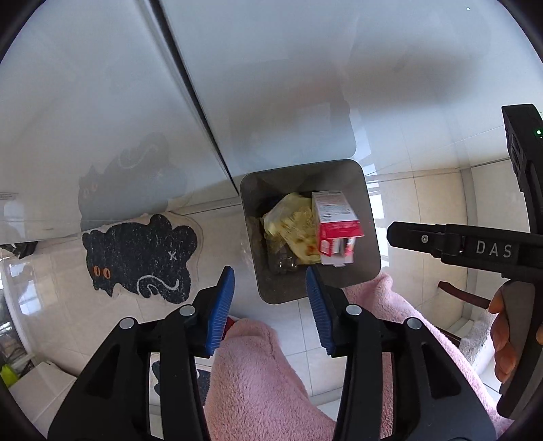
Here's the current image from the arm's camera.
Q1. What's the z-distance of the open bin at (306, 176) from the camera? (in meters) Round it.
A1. Approx. 0.36 m

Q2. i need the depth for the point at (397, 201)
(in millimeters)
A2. Approx. 724 mm

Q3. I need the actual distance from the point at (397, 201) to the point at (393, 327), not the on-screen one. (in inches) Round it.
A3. Approx. 32 in

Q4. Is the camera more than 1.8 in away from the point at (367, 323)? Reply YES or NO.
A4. YES

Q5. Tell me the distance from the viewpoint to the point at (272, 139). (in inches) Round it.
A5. Approx. 7 in

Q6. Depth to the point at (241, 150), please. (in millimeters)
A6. Approx. 199 mm

